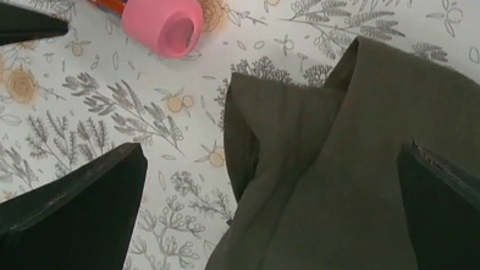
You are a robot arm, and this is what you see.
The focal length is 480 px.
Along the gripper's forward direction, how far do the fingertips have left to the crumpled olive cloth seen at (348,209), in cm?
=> 3.7 cm.
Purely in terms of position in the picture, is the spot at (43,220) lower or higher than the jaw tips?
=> Lower.
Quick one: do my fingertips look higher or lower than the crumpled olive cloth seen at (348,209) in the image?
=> Higher.
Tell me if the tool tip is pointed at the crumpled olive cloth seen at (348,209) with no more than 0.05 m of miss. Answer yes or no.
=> No.
